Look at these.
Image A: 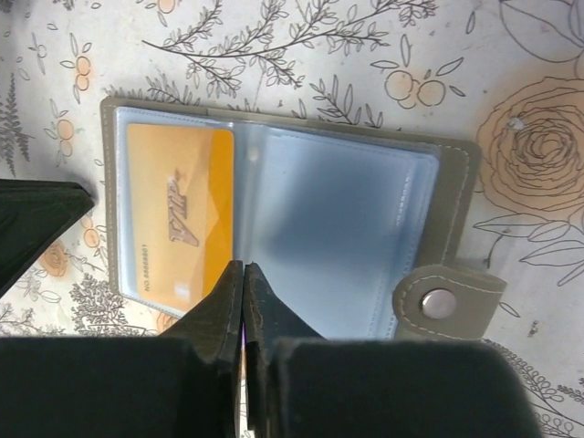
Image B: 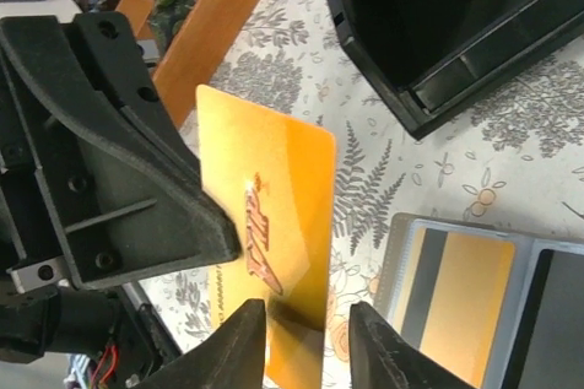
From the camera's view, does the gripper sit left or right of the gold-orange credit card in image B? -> left
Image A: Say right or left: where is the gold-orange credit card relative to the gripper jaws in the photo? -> left
